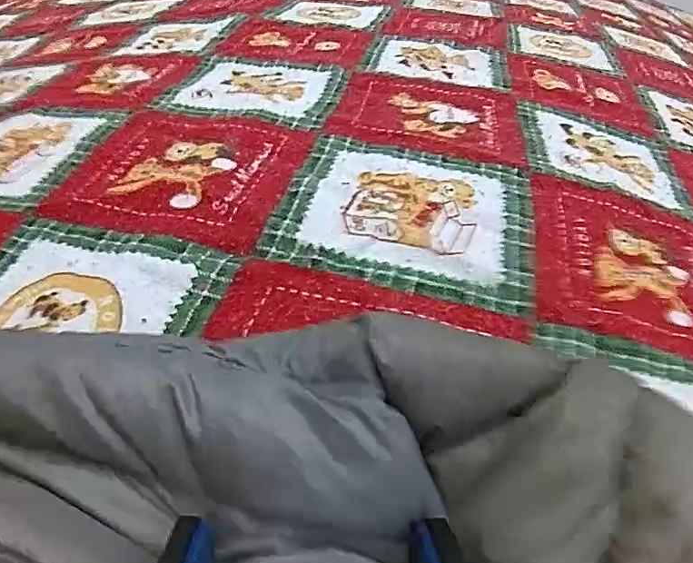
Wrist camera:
1. distance from camera to point (36, 25) in cm?
roughly 45.6 centimetres
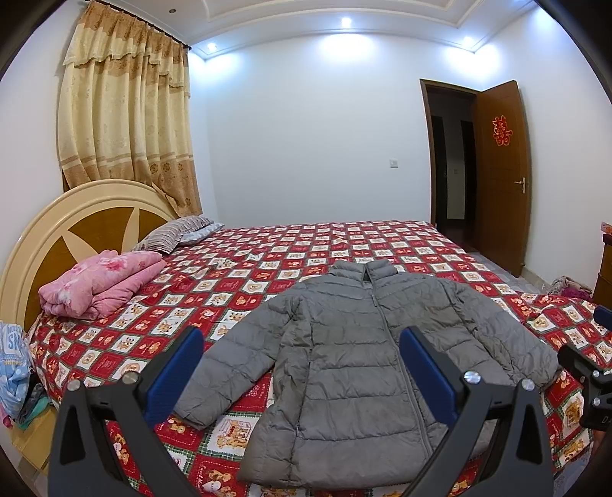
2. distance from camera to point (484, 196) in cm?
roughly 211.0 centimetres
